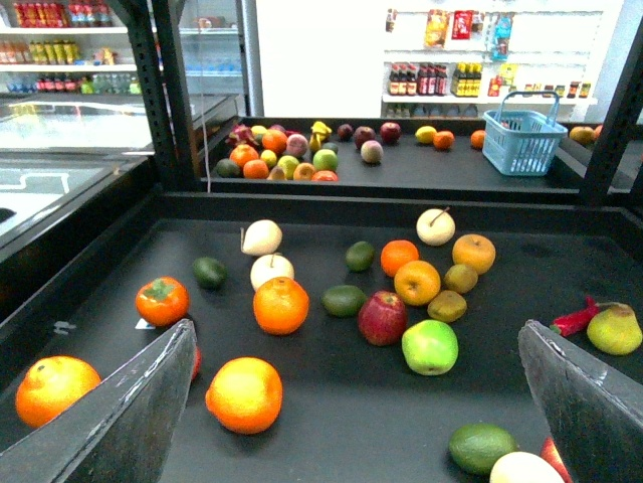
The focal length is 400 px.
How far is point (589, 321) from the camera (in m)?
0.692
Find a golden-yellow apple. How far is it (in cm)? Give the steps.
Location: (416, 283)
Opposite edges: (401, 266), (433, 298)
Apparent size = √((433 − 401)² + (298 − 266)²) = 45 px
Actual size ≈ 8.3 cm
Distance = focal length × actual size ÷ apparent size = 400 × 8.3 ÷ 45 = 73.8 cm
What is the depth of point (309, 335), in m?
0.696
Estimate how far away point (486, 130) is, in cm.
159.4
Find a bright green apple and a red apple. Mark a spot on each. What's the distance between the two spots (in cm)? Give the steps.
Bright green apple: pixel (431, 347), depth ≈ 58.6 cm
Red apple: pixel (383, 318), depth ≈ 64.4 cm
Gap across the image ≈ 7.0 cm
Depth gap = 64.4 − 58.6 = 5.8 cm
Total distance = √(gap across the image² + depth gap²) = √(7.0² + 5.8²) = 9.1 cm
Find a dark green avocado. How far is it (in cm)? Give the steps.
Location: (209, 272)
Opposite edges: (193, 273), (227, 273)
Apparent size = 227 − 193 = 34 px
Actual size ≈ 6.7 cm
Distance = focal length × actual size ÷ apparent size = 400 × 6.7 ÷ 34 = 78.8 cm
